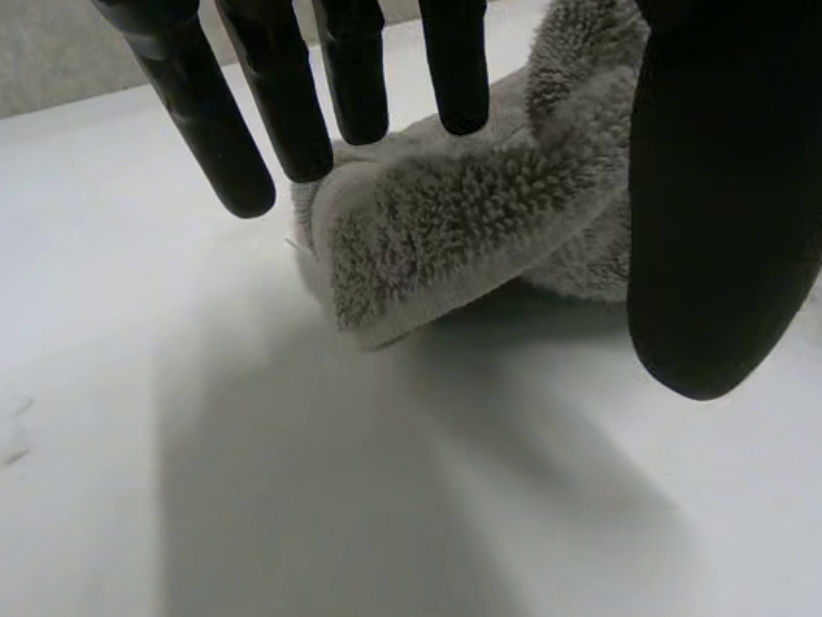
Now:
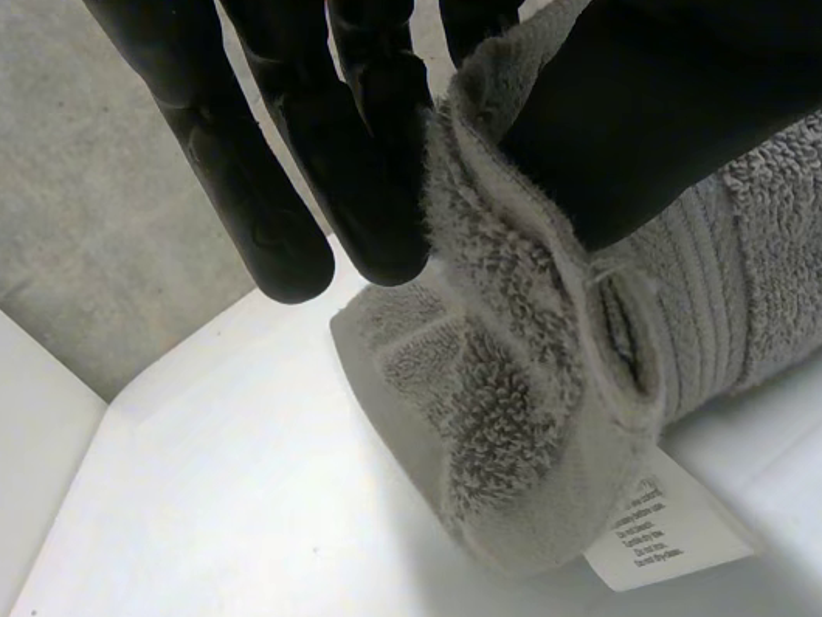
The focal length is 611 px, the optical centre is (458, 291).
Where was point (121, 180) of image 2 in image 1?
out of view
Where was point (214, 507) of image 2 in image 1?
out of view
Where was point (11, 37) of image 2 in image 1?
out of view
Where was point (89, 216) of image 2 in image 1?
out of view
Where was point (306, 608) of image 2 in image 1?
out of view
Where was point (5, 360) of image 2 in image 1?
out of view
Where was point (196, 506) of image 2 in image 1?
out of view
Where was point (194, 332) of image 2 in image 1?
out of view
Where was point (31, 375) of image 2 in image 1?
out of view
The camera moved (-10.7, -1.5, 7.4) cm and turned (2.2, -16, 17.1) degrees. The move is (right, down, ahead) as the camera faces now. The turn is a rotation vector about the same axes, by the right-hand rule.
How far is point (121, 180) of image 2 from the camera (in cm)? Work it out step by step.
Match in image 1: out of view, so can't triangulate
Estimated depth ≈ 58.5 cm
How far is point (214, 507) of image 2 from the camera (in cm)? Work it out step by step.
Match in image 1: out of view, so can't triangulate
Estimated depth ≈ 32.5 cm
